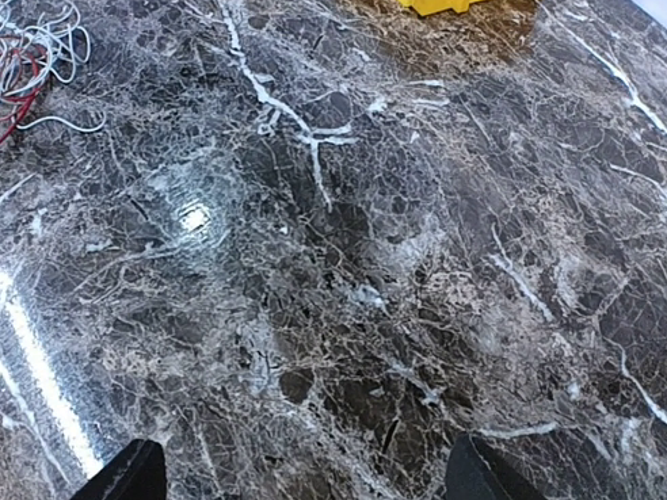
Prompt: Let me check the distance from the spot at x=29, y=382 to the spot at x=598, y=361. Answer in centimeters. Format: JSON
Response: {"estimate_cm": 29.7}

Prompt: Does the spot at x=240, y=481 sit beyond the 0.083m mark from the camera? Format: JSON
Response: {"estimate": true}

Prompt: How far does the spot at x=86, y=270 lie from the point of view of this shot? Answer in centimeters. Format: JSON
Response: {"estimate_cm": 22.4}

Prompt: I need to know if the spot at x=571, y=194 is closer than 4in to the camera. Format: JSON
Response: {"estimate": false}

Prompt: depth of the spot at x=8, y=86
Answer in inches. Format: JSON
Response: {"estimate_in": 10.9}

